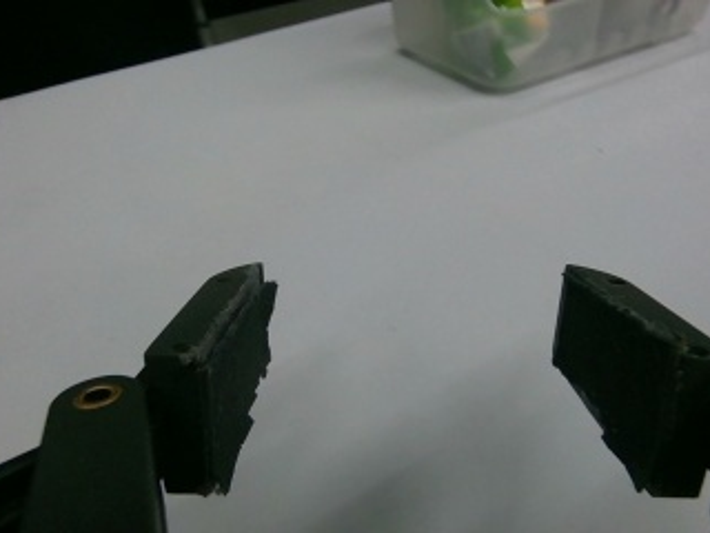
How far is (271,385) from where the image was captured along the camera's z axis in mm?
161

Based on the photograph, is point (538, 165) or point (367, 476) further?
point (538, 165)

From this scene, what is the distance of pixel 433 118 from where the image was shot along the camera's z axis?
290 millimetres

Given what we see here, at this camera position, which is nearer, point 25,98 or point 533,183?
point 533,183

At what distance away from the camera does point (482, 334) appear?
0.169 m

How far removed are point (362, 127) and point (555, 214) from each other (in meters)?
0.129

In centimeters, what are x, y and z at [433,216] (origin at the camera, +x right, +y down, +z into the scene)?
(3.6, -2.3, 22.0)

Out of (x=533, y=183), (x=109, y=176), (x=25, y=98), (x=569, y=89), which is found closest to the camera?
(x=533, y=183)

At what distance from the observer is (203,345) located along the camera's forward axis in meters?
0.071

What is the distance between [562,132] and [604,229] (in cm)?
8.9

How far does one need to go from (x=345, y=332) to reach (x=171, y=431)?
0.107m

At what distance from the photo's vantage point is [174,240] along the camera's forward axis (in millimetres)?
224

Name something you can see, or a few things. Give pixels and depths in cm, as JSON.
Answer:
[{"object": "bin", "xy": [555, 38], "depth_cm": 29.3}]

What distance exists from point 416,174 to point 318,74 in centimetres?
15.7

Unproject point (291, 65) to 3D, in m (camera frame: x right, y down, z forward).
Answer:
(-0.049, -0.156, 0.375)

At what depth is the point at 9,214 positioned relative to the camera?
0.831ft

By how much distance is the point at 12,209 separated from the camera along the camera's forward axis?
257 mm

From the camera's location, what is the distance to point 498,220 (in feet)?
0.703
